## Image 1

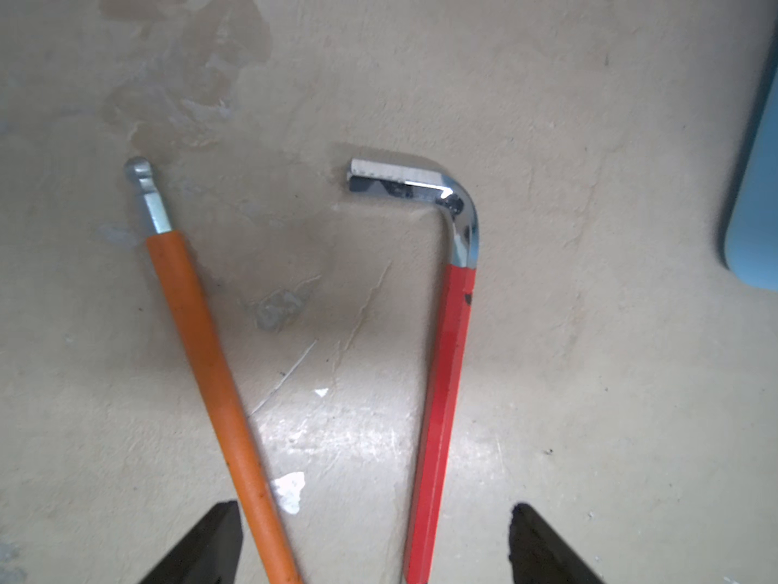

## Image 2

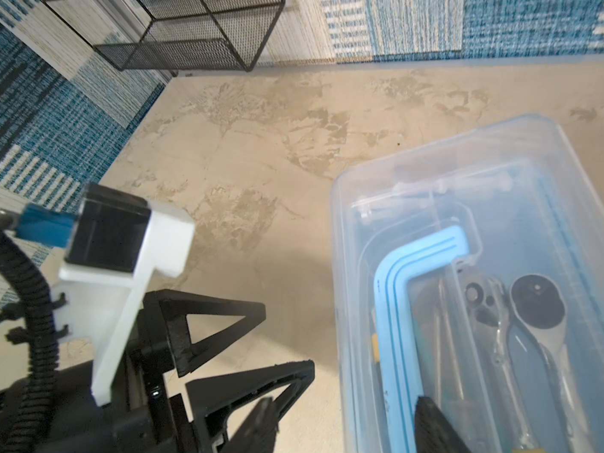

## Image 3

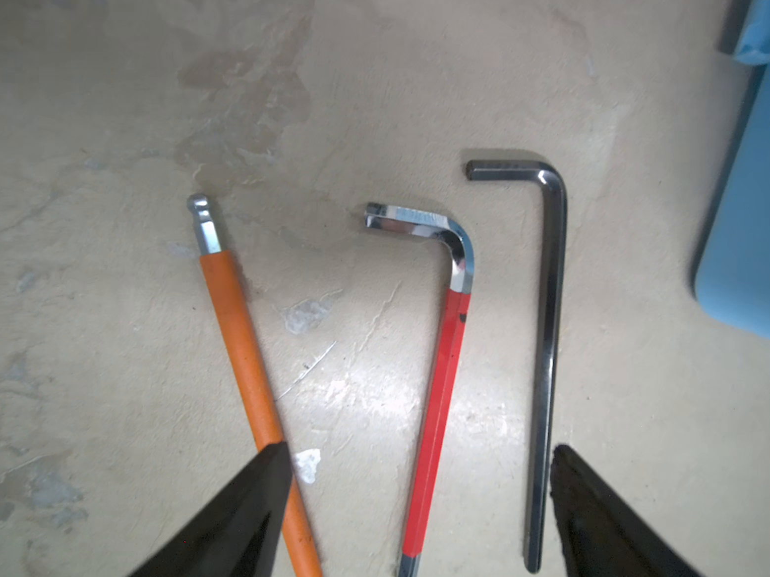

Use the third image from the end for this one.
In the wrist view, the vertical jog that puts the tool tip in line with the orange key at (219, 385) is 0.4 inches up.
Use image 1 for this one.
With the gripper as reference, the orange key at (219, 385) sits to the left.
